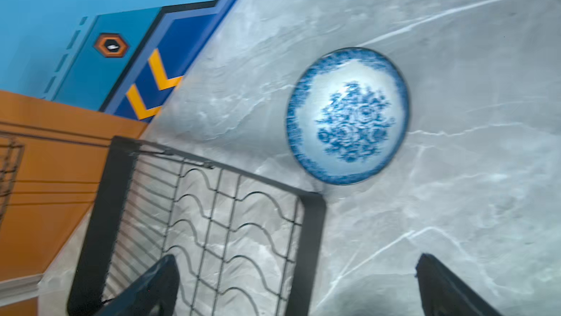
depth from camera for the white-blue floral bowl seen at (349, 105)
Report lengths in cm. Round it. 27 cm.
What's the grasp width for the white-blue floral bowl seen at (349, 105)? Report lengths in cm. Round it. 12 cm.
